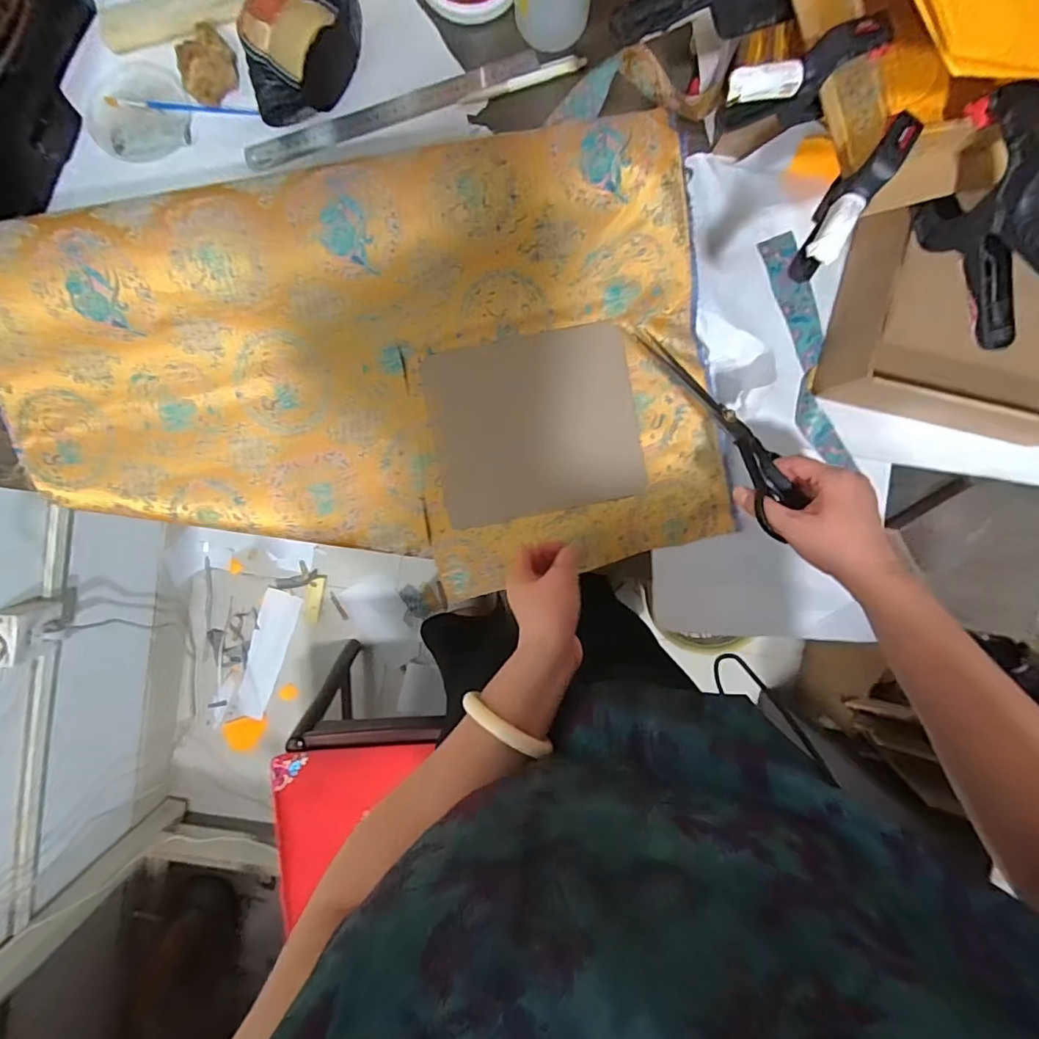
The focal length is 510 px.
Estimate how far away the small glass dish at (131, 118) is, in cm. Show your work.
Endpoints: (85, 116), (191, 116)
Physical span ≈ 10.9 cm
Apparent span = 191 - 85 = 106 px
Depth = focal length * physical span / apparent span = 510 * 10.9 / 106 = 52.4 cm
